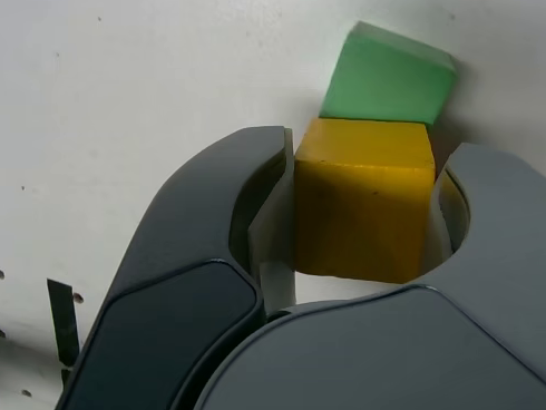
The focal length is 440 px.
Between the green cube at pixel (387, 78) and the spot at pixel (118, 169), the object deeper in the scene is the spot at pixel (118, 169).
Between the spot at pixel (41, 29) and the spot at pixel (52, 208), the object deeper in the scene is the spot at pixel (52, 208).
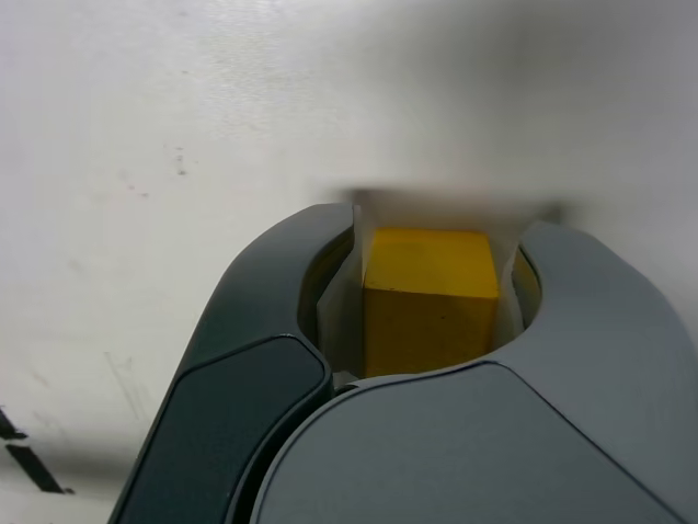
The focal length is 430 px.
Between the spot at pixel (460, 22) and the spot at pixel (138, 483), the object deeper in the scene is the spot at pixel (460, 22).
Between the spot at pixel (198, 114) and the yellow cube at pixel (427, 296), the object deeper in the scene is the spot at pixel (198, 114).
